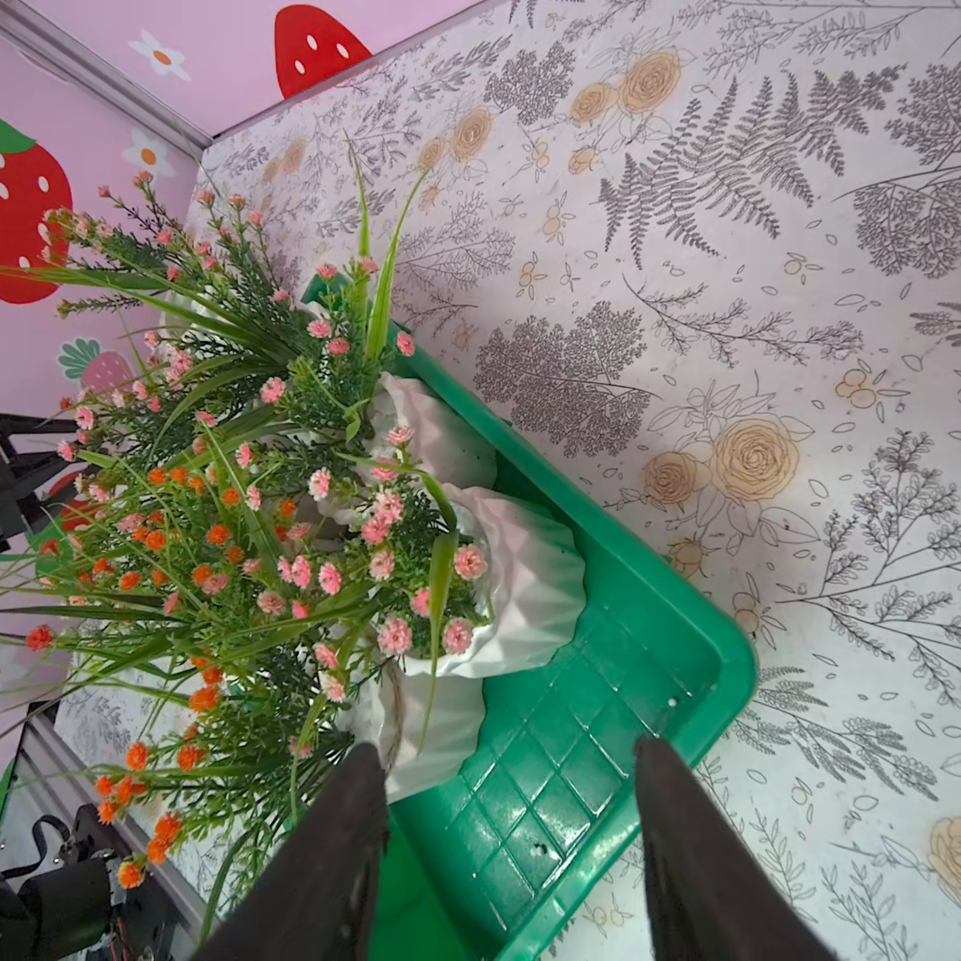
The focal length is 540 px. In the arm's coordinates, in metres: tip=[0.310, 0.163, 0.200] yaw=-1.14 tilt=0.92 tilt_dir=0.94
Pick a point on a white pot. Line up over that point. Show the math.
White pot: pixel (533, 582)
Spot straight below the gripper: (695, 715)
Gap right in the picture ≈ -0.070 m
Gap up in the picture ≈ 0.050 m
Picture right, in the arm's axes = (cos(yaw), sin(yaw)) = (cos(-1.14), sin(-1.14)) = (0.418, -0.909)
Picture up, in the arm's axes = (-sin(yaw), cos(yaw)) = (0.909, 0.418)
Move = gap right * picture right + gap up * picture up = -0.070 * (0.418, -0.909) + 0.050 * (0.909, 0.418) = (0.016, 0.085) m
Target = tip + move = (0.310, 0.163) + (0.016, 0.085) = (0.326, 0.248) m
Distance to move = sqrt(0.016^2 + 0.085^2) = 0.086 m
Lined up to begin with (within 0.02 m)? 0.086 >= 0.02, so no
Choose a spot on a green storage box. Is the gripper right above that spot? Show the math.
Green storage box: pixel (507, 842)
Spot straight below the gripper: (695, 715)
Gap right in the picture ≈ -0.124 m
Gap up in the picture ≈ -0.072 m
Picture right, in the arm's axes = (cos(yaw), sin(yaw)) = (cos(-1.14), sin(-1.14)) = (0.418, -0.909)
Picture up, in the arm's axes = (-sin(yaw), cos(yaw)) = (0.909, 0.418)
Move = gap right * picture right + gap up * picture up = -0.124 * (0.418, -0.909) + (-0.072) * (0.909, 0.418) = (-0.117, 0.083) m
Target = tip + move = (0.310, 0.163) + (-0.117, 0.083) = (0.193, 0.246) m
Distance to move = sqrt((-0.117)^2 + 0.083^2) = 0.143 m
Lined up (within 0.02 m)? 0.143 >= 0.02, so no
